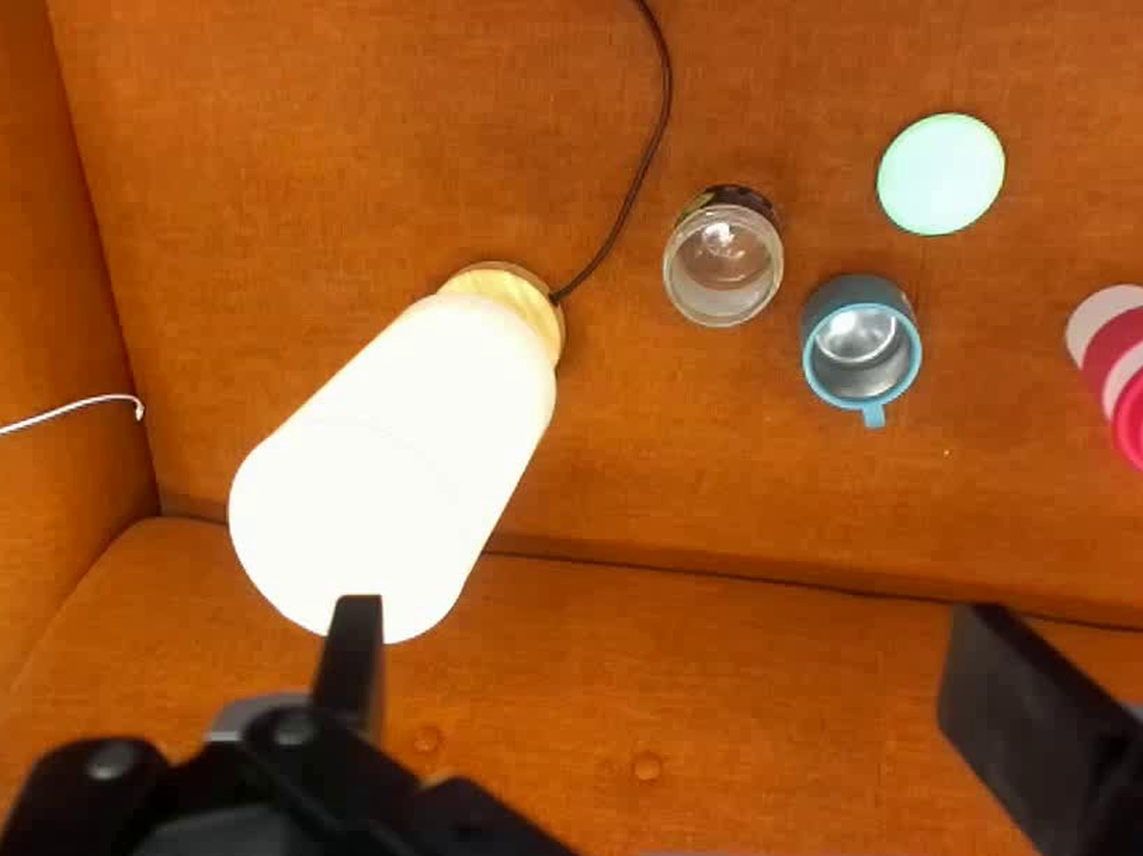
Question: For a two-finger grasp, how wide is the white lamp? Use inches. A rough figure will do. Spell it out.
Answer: Five inches.

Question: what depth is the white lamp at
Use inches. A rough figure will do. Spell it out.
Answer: Twenty-three inches.

